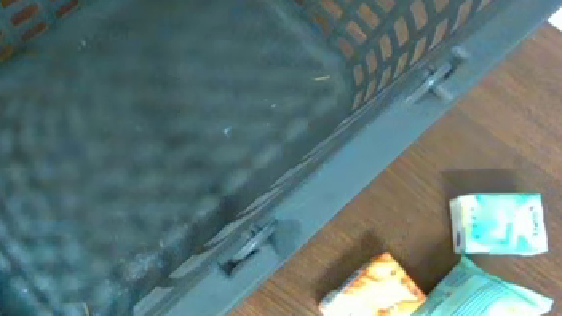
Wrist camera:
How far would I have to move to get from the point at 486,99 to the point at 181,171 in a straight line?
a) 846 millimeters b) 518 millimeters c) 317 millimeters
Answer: c
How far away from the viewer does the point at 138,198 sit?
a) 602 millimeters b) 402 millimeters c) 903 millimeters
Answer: b
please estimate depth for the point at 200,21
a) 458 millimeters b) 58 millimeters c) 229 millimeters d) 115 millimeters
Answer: a
